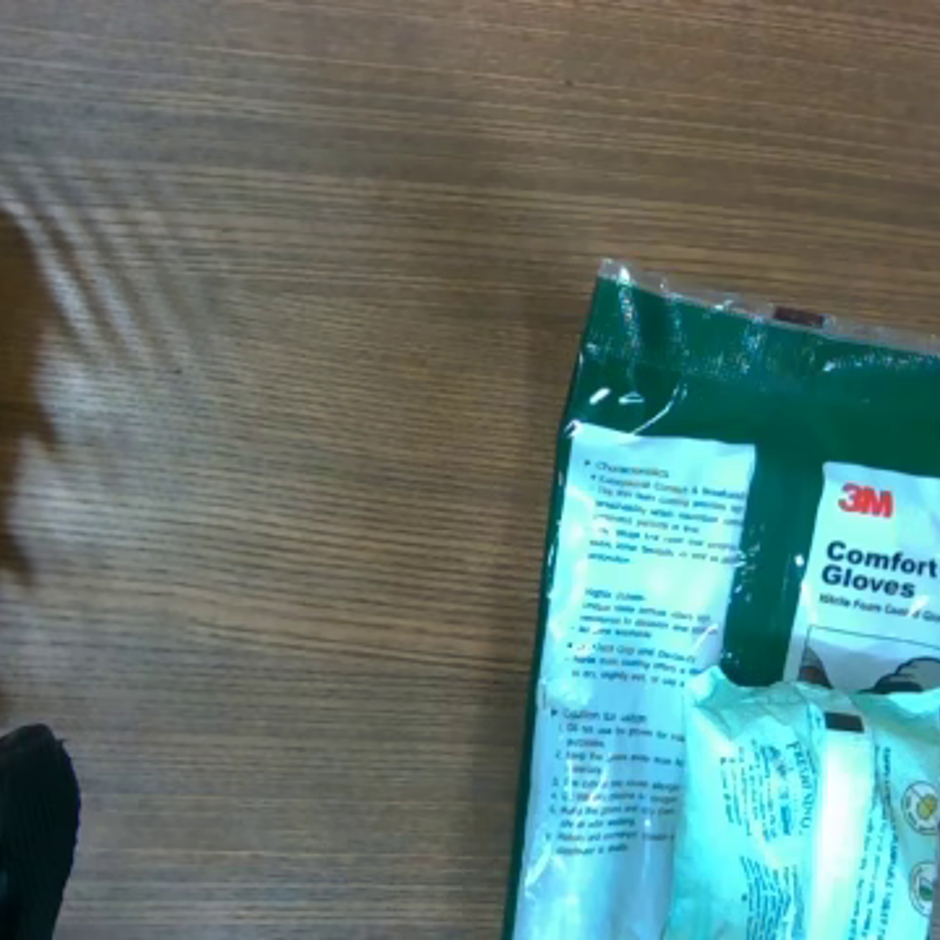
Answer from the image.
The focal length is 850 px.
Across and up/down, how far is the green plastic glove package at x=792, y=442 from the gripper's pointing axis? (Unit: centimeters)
6.5 centimeters to the right; 2.4 centimeters down
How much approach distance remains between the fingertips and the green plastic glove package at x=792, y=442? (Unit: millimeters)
roughly 144 millimeters
